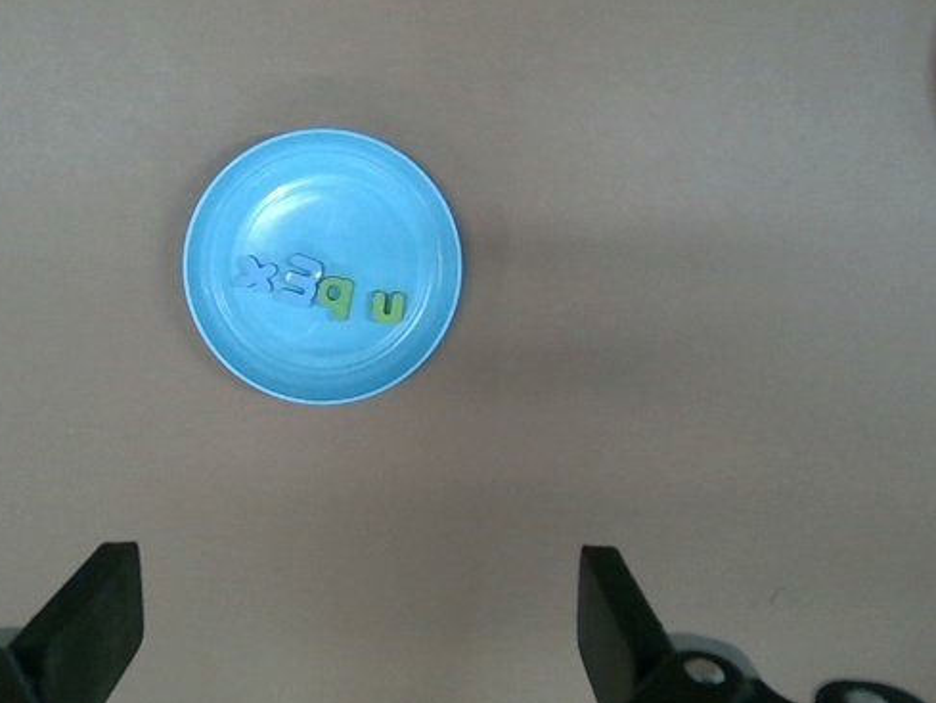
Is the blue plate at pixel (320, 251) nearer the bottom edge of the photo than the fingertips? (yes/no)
No.
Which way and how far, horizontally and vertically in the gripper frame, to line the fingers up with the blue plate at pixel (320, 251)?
Go 5 cm left and 7 cm up.
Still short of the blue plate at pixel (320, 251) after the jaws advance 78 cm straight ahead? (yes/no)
no
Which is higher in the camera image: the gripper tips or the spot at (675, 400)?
In the camera image, the spot at (675, 400) appears higher than the gripper tips.
